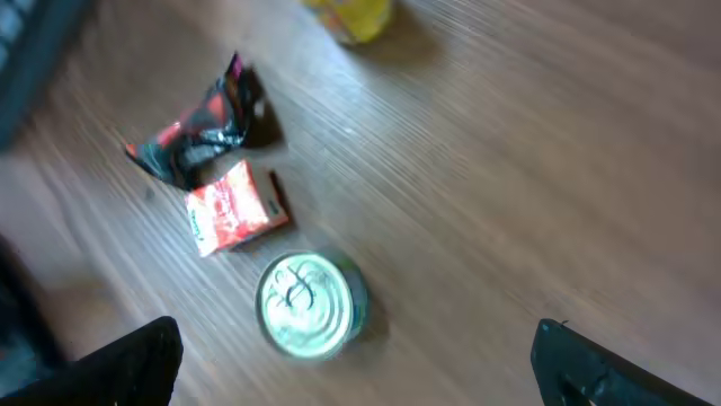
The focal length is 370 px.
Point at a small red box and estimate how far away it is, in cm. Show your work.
Pixel: (231, 209)
Edge pixels: (189, 223), (278, 187)
Span in pixels = sqrt((278 - 189)^2 + (223 - 187)^2) = 96 px
True span ≈ 7.6 cm
Depth = focal length * true span / span in pixels = 370 * 7.6 / 96 = 29.3 cm
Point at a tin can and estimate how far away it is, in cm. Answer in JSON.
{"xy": [310, 305], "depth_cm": 24.2}
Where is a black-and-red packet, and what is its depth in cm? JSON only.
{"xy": [203, 129], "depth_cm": 29.6}
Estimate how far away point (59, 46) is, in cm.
41.6
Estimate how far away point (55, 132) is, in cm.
40.9
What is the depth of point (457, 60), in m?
0.255
